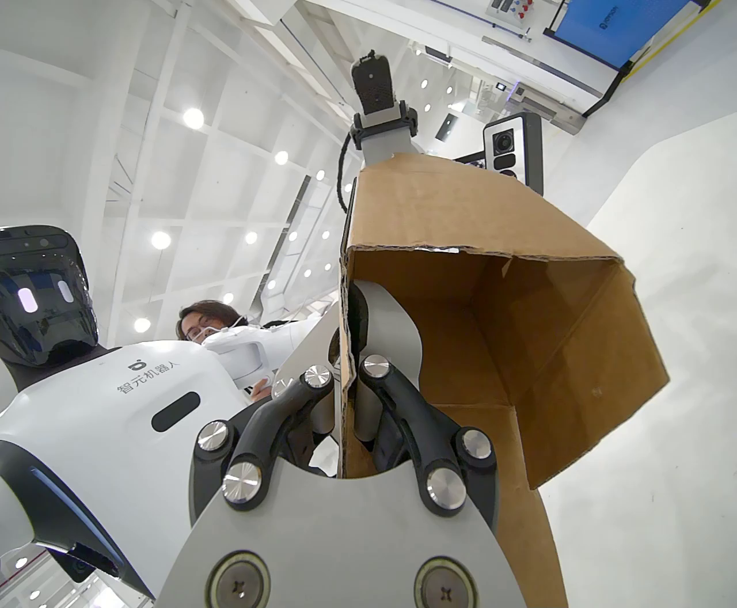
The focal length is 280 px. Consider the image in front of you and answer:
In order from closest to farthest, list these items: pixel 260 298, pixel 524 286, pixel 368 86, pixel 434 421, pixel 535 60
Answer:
1. pixel 434 421
2. pixel 524 286
3. pixel 368 86
4. pixel 535 60
5. pixel 260 298

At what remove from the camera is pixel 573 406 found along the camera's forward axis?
0.120 meters

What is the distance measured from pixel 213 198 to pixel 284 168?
3.852ft

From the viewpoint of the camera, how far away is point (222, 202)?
11.808 feet

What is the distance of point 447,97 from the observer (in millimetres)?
4875

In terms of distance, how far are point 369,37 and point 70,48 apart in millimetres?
3450

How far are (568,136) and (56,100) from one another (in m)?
5.303

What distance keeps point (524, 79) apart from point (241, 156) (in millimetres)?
3669

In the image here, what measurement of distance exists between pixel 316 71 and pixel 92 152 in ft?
8.341

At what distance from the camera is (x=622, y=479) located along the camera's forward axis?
22.1 cm

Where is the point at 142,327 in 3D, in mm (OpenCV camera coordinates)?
(-2711, 414, 3556)

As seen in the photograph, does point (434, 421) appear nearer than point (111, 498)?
Yes

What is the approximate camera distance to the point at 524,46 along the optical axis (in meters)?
2.865

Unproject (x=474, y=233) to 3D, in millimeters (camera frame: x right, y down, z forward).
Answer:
(44, -23, 99)

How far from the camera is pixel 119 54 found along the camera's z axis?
197.4 centimetres

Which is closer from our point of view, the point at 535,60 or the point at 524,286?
the point at 524,286

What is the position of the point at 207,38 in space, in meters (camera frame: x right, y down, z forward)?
(-1.367, -2.453, 2.484)

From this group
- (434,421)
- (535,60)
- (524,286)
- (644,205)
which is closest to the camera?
(434,421)

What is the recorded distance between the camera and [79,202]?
228.8 cm

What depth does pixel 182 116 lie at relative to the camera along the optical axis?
268.3 centimetres

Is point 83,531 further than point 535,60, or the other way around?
point 535,60

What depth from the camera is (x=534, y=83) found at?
126.27 inches

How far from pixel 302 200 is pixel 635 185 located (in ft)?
15.718
